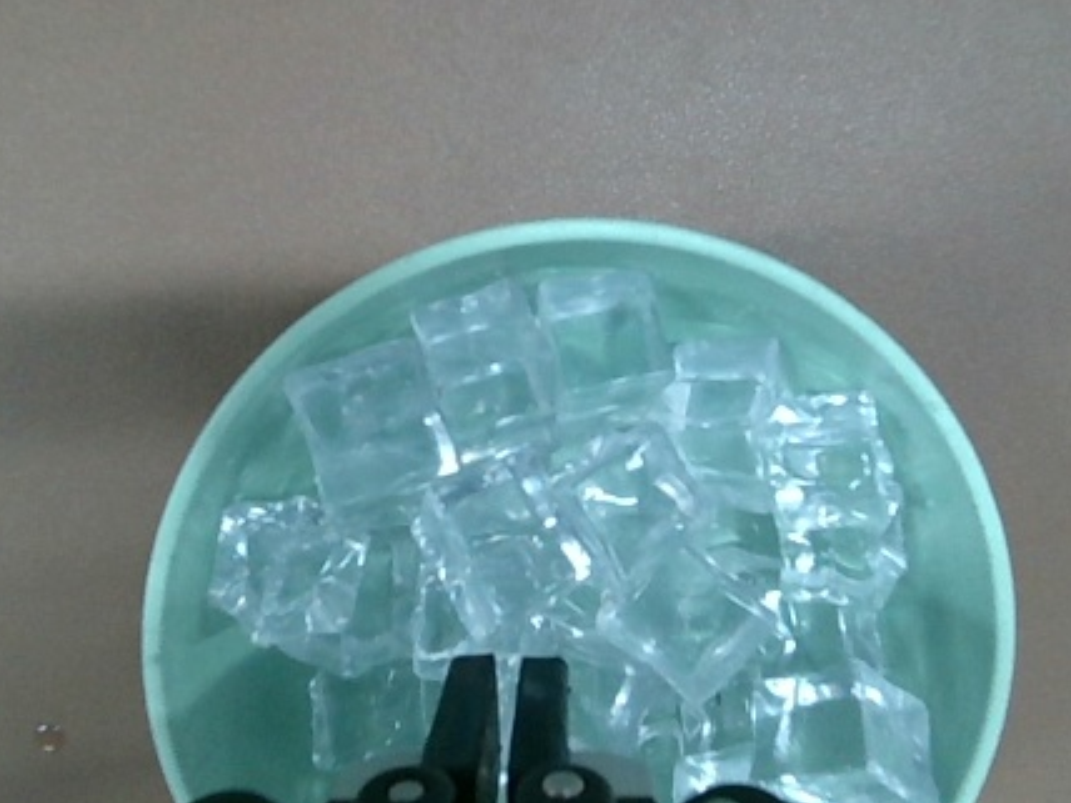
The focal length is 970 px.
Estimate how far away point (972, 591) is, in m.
0.150
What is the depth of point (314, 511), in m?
0.163
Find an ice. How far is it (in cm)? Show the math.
Pixel: (491, 361)
Edge pixels: (468, 297), (518, 448)
Size in pixels = sqrt((518 - 468)**2 + (448 - 297)**2) = 159 px
True size ~ 2.7 cm
Distance = focal length * true size / size in pixels = 970 * 2.7 / 159 = 16.5 cm
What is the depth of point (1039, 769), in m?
0.213
